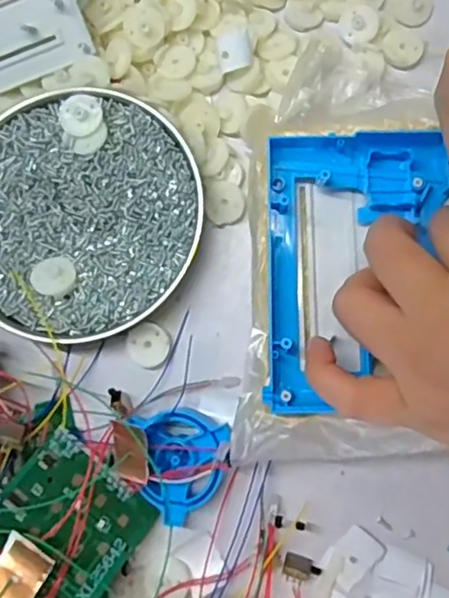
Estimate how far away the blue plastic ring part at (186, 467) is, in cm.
30.2
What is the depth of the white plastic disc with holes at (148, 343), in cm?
32.6
